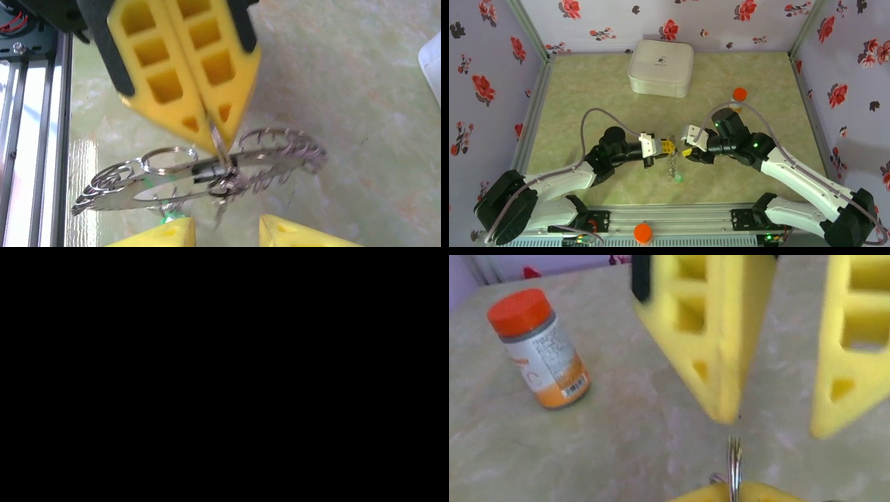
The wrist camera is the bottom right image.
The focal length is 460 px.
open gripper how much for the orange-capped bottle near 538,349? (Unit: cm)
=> Roughly 4.8 centimeters.
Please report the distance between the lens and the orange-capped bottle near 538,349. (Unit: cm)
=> Roughly 40.7 centimeters.
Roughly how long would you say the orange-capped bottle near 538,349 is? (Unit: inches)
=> Roughly 4.5 inches.
